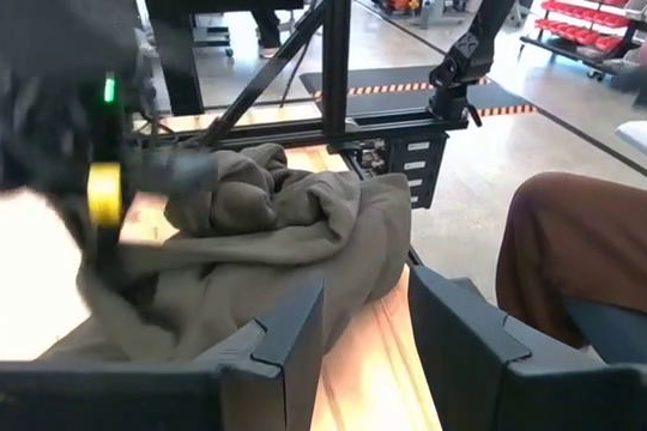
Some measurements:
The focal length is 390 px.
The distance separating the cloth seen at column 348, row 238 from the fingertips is 11 in.
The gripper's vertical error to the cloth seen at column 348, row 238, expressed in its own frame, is 4 in down.
